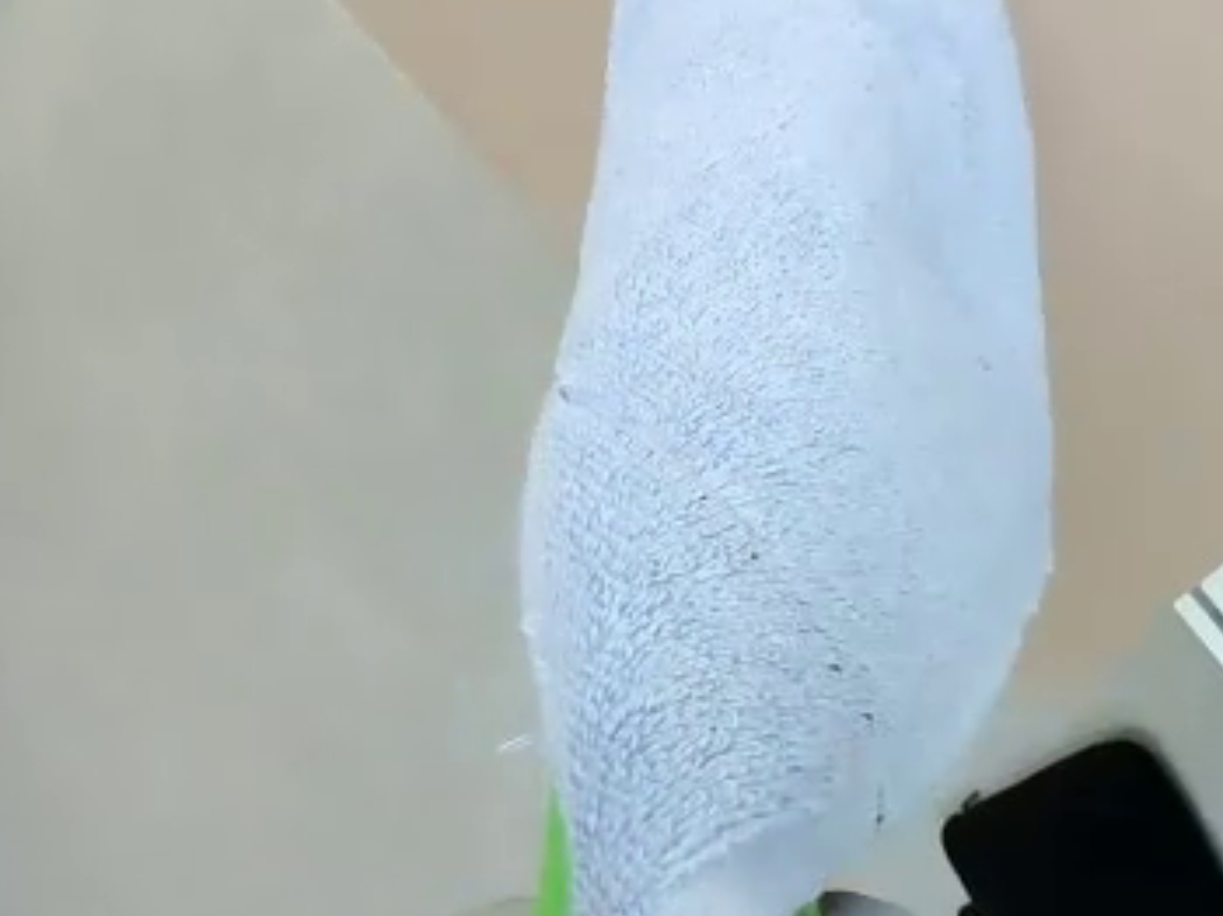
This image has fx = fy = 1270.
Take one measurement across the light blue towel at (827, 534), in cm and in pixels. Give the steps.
Physical size ≈ 6.5 cm
Opposite edges: (522, 534), (1050, 534)
Size in the image = 1050 - 522 = 528 px
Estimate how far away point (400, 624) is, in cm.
174.7
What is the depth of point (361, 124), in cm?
157.5
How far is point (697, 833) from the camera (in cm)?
11.5
